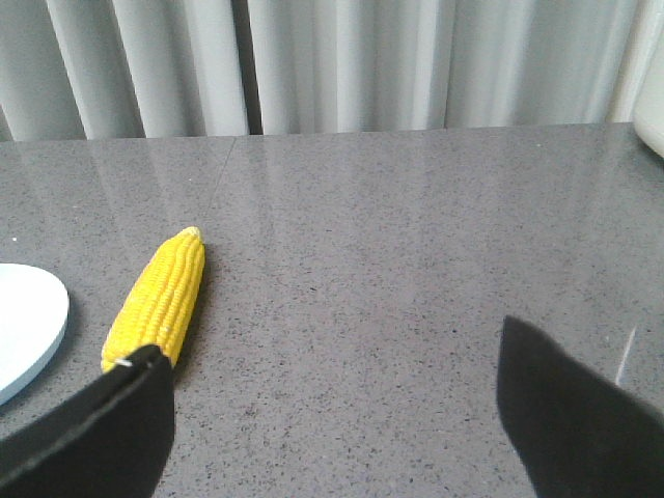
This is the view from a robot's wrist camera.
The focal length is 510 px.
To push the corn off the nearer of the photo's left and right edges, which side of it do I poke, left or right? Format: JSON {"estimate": "right"}
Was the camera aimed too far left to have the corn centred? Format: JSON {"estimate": "no"}
